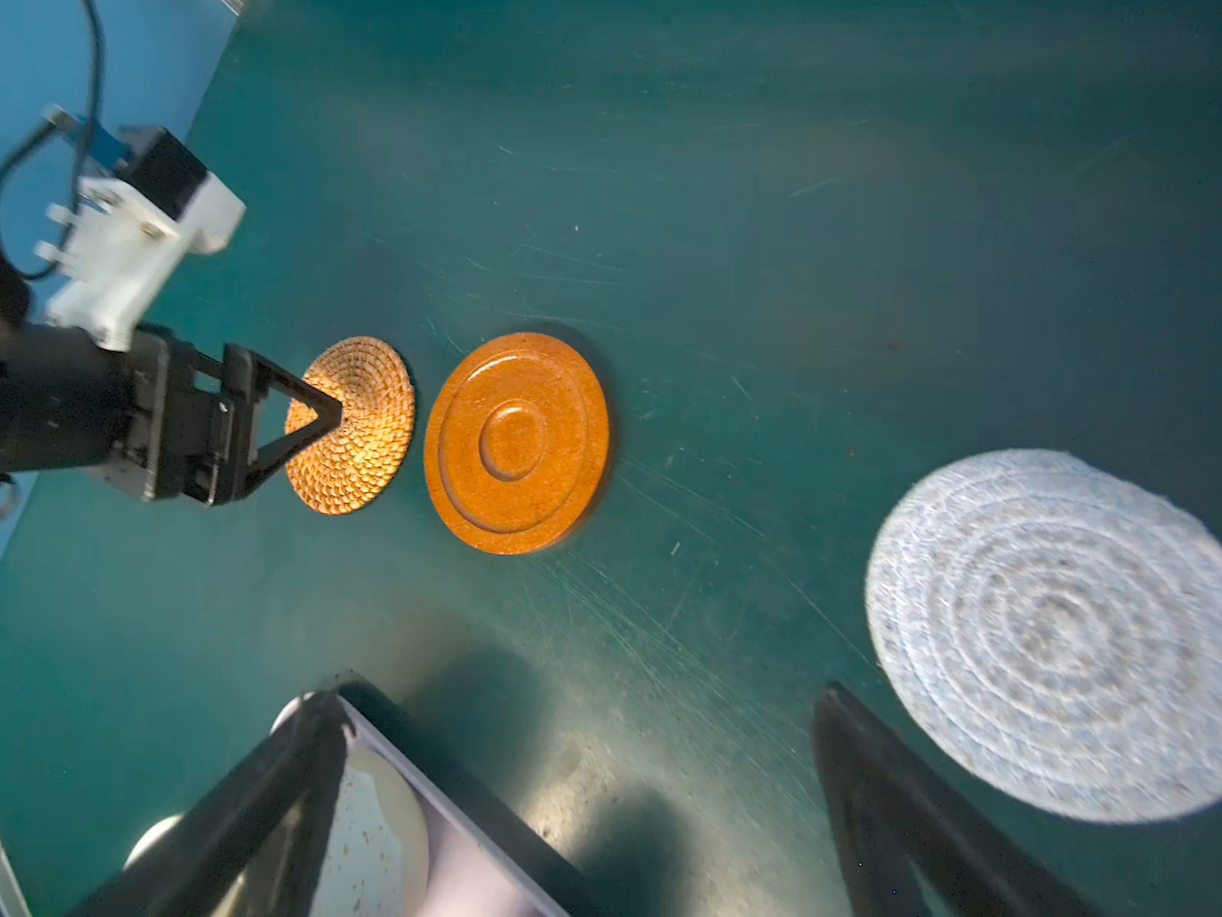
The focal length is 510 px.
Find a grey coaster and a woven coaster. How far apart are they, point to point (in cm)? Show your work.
Grey coaster: at (1074, 641), depth ~ 17.2 cm
Woven coaster: at (341, 472), depth ~ 31.7 cm
Offset across the image ~ 31.1 cm
Depth offset = 31.7 - 17.2 = 14.5 cm
Straight-line distance = sqrt(offset across the image**2 + depth offset**2) = sqrt(31.1**2 + 14.5**2) = 34.3 cm
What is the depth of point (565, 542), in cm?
25.2
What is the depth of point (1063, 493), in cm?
18.1
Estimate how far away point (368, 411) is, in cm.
31.7
